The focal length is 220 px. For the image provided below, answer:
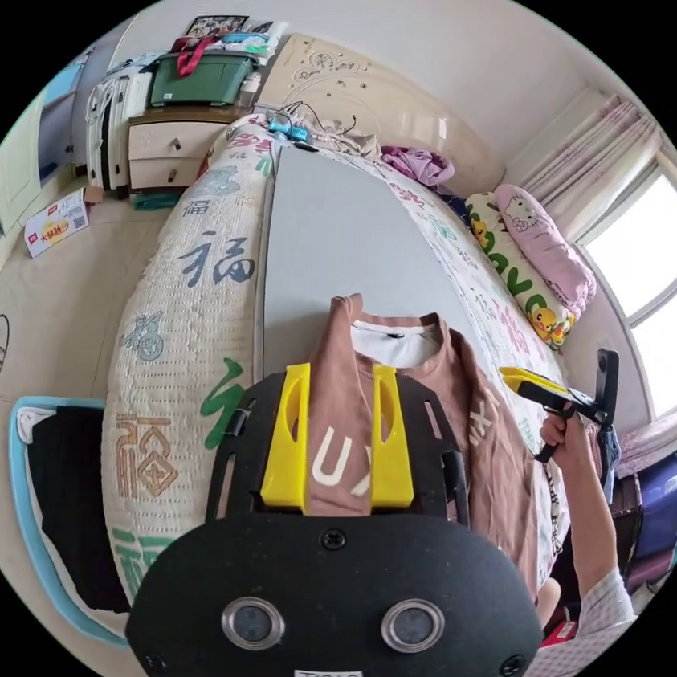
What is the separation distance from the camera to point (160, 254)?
27.0 cm

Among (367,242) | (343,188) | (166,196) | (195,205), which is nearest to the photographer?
(195,205)

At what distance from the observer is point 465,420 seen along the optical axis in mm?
303

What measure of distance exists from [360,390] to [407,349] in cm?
11.9

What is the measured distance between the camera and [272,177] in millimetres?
486

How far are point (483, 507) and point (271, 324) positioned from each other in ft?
1.29

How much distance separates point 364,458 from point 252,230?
38.2 centimetres

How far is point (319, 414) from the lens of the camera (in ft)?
0.62

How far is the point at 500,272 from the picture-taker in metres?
1.01

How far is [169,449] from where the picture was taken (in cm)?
15.9

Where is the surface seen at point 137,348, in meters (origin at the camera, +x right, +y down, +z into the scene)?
(-0.230, 0.004, 0.197)

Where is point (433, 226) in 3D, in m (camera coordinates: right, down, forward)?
(0.379, -0.458, 0.811)

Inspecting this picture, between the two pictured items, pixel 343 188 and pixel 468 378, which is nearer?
pixel 468 378

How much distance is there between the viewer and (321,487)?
16.8cm

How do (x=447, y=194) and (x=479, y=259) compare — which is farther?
(x=447, y=194)

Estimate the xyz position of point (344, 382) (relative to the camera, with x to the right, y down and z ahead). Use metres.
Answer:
(0.006, 0.044, 0.223)

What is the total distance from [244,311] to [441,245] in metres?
0.73

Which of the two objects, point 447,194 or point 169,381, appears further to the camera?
point 447,194

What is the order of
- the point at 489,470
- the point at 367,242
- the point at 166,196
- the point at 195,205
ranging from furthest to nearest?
the point at 166,196 > the point at 367,242 > the point at 195,205 > the point at 489,470

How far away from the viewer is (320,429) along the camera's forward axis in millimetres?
187

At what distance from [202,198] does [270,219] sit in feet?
0.54

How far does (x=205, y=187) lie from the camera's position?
38.0 cm

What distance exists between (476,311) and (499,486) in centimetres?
45.3
